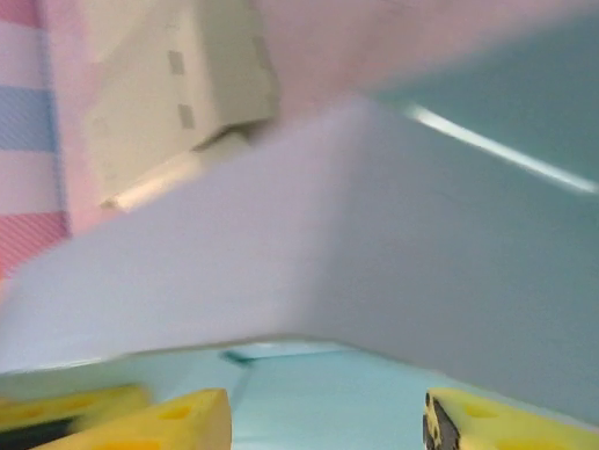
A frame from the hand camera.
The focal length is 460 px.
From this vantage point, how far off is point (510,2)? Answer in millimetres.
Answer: 219 millimetres
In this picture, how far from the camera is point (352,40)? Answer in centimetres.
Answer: 28.5 centimetres
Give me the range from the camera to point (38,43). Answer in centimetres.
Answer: 66.9 centimetres
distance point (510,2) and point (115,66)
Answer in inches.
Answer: 14.3 inches
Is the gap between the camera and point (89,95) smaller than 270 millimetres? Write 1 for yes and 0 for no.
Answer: 0
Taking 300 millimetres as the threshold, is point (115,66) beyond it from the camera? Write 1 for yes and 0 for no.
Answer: 1
